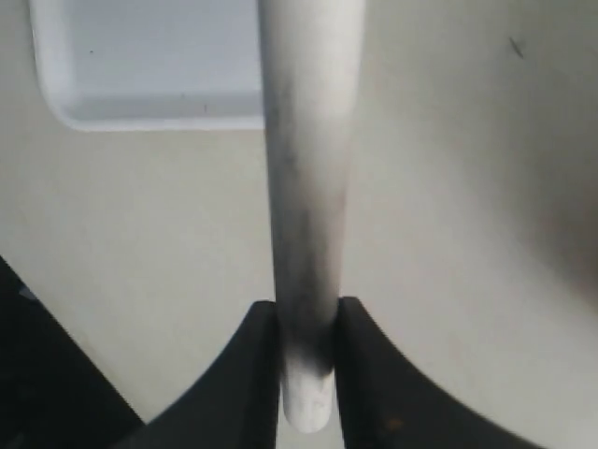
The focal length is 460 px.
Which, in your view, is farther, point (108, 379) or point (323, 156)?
point (108, 379)

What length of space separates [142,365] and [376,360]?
274 mm

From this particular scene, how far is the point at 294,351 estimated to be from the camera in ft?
0.372

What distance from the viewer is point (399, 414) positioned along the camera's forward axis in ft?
0.223

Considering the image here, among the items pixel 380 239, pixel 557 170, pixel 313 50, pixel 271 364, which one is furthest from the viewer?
pixel 380 239

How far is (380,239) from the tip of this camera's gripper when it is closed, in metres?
0.140

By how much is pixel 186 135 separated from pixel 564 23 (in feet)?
0.664

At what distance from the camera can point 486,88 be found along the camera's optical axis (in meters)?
0.224

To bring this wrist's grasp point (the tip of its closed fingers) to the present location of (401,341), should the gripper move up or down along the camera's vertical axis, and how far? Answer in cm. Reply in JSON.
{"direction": "down", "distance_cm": 4.1}

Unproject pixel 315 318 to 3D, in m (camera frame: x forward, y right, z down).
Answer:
(0.106, 0.004, 0.025)

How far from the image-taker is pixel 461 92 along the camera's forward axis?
0.747 ft

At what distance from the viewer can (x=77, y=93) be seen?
0.965 feet

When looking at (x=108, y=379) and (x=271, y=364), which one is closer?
(x=271, y=364)

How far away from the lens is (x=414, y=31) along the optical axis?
230 mm

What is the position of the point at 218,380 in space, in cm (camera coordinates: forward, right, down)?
(8.1, -1.4, 3.0)

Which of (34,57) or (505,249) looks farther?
(34,57)

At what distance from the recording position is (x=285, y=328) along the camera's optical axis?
4.36 inches

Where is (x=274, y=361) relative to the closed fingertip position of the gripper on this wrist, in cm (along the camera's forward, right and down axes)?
(-1.9, -0.7, 0.0)

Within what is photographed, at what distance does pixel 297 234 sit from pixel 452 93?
0.168 m

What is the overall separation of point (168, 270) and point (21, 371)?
16.5 centimetres

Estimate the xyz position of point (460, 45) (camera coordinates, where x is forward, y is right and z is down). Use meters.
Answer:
(0.224, 0.079, -0.079)

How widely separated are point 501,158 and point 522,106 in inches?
1.02

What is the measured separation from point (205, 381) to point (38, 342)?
325 mm

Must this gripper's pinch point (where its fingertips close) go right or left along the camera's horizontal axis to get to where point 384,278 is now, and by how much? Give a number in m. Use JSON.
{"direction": "right", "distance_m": 0.047}

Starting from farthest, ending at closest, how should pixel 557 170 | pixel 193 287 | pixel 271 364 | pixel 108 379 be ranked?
pixel 108 379, pixel 193 287, pixel 557 170, pixel 271 364

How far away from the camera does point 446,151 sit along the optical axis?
0.234m

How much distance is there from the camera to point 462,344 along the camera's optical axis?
248 millimetres
